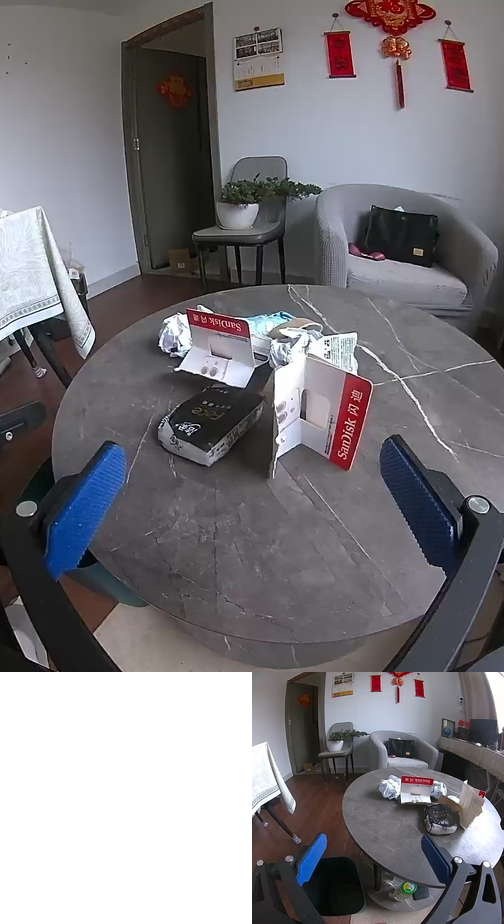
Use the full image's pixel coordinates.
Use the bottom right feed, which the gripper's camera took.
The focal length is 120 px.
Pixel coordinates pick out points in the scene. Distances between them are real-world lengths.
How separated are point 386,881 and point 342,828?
1.849 feet

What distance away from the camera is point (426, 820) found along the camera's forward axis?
207 mm

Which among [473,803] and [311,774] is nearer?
[473,803]

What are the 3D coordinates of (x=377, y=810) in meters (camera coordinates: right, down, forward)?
(-0.002, 0.026, 0.248)

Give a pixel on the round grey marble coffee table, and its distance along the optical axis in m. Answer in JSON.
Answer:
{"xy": [383, 827], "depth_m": 0.207}

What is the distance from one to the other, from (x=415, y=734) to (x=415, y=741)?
29.7cm

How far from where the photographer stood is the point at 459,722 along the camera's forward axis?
1251mm

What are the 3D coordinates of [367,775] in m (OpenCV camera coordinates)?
(-0.037, -0.082, 0.416)

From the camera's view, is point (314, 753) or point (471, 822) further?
point (314, 753)

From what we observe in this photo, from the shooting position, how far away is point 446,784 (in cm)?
37.9

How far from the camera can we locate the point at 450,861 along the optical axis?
0.218ft

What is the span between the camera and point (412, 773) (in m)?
0.44

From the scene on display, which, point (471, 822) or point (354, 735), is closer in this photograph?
point (471, 822)

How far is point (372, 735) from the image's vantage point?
3.907 ft

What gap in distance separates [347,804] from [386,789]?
9.3 centimetres

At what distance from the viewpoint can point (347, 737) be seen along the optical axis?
1.33 meters

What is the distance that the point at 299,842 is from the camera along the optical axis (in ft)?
2.33

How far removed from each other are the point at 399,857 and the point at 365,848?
5.1 centimetres

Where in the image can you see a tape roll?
(453, 800)
